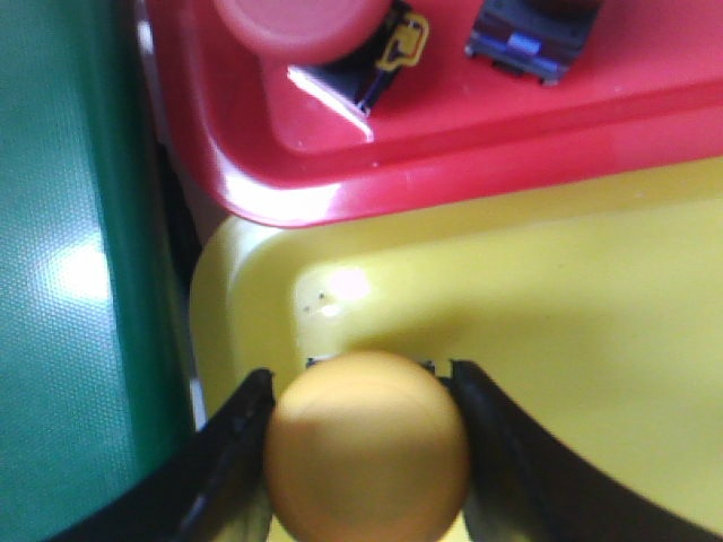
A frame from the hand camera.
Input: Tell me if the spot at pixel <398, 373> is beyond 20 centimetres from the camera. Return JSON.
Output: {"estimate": false}
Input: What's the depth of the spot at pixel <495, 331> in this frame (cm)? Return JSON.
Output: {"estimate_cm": 18.8}
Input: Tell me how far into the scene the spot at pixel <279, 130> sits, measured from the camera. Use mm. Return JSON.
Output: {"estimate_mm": 189}
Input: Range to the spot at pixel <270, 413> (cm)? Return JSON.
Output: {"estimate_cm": 9.9}
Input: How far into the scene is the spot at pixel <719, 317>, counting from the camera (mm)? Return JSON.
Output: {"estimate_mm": 182}
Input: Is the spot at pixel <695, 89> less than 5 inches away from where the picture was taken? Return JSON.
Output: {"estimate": false}
